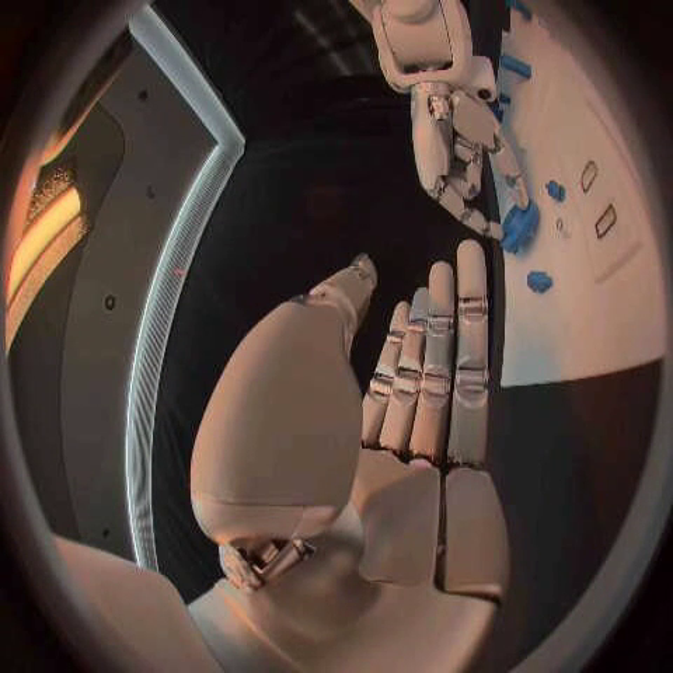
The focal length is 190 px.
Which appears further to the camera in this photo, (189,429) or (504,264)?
(189,429)

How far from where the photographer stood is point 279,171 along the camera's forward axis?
107.0cm

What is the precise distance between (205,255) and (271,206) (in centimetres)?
55.8

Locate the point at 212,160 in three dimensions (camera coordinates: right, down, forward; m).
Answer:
(-1.152, -1.267, 1.194)

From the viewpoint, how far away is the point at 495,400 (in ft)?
0.679

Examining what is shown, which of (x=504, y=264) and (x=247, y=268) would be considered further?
(x=247, y=268)

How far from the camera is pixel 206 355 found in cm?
87.0

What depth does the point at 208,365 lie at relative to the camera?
0.853m

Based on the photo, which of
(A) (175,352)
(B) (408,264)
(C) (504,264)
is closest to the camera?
(C) (504,264)

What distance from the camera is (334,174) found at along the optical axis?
0.914 m

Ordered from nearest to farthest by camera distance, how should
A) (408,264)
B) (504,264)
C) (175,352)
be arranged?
(504,264), (408,264), (175,352)

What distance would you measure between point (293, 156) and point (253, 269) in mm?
756

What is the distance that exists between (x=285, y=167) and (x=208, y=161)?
871mm

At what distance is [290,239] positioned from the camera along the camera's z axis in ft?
2.887

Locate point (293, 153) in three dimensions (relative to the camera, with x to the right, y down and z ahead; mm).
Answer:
(-328, -1034, 1085)

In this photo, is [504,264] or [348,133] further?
[348,133]

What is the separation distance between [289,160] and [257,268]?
720 millimetres

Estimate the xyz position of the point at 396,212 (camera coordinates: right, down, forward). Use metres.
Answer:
(0.247, -0.437, 0.751)

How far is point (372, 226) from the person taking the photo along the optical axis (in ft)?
2.526

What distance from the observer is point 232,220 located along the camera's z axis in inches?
42.63

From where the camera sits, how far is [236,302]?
88.6 centimetres

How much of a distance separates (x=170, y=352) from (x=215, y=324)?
49.8cm

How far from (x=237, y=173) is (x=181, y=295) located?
956 millimetres
